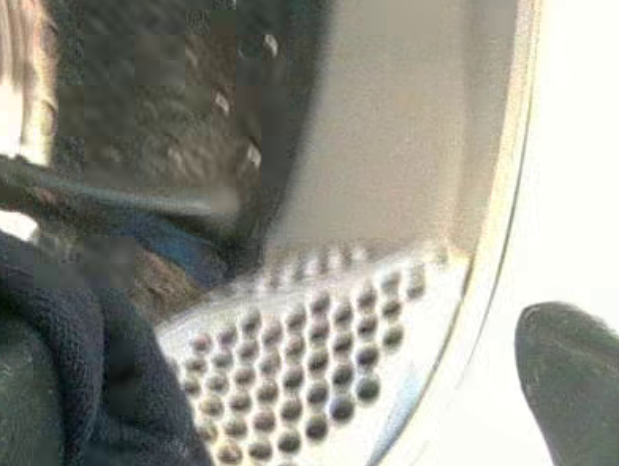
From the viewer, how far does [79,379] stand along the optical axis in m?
0.084

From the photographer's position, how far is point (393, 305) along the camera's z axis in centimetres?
16.7

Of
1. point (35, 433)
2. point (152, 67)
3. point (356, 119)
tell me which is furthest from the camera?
point (152, 67)

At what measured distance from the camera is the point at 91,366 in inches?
3.32

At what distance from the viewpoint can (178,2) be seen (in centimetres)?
42.3

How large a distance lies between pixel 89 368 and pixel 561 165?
141 mm

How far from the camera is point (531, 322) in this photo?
97 millimetres

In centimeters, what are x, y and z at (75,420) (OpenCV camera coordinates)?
(-3.2, 2.6, 8.5)

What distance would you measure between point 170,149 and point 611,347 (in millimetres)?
383

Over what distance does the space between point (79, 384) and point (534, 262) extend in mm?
126

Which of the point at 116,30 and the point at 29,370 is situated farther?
the point at 116,30

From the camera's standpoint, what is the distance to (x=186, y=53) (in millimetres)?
426

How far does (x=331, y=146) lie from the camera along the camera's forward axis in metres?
0.224

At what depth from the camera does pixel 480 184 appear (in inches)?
7.04

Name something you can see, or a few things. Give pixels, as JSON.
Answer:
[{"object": "perforated lint filter", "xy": [317, 359]}]

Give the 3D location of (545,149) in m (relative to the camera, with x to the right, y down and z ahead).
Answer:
(0.061, -0.022, 0.178)

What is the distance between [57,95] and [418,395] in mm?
465
